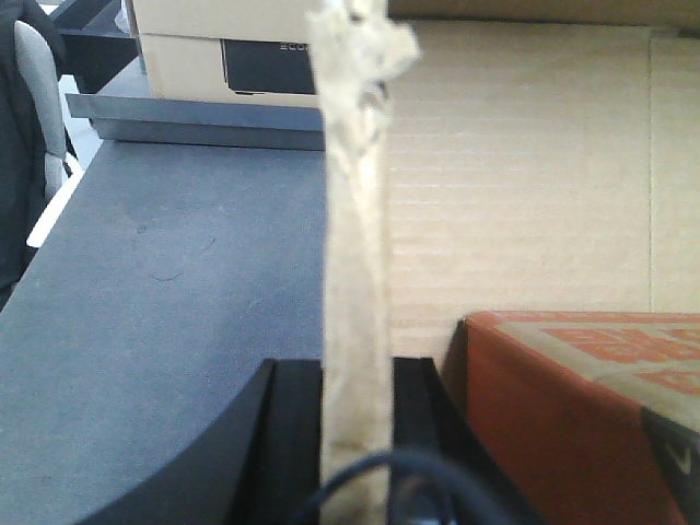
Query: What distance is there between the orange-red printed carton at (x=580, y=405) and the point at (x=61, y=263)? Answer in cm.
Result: 67
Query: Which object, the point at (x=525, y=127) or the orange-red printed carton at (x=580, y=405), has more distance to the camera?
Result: point at (x=525, y=127)
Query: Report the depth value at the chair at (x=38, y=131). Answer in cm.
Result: 107
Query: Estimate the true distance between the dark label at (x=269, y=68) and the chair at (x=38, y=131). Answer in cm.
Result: 56
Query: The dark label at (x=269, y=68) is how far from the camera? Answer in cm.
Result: 80
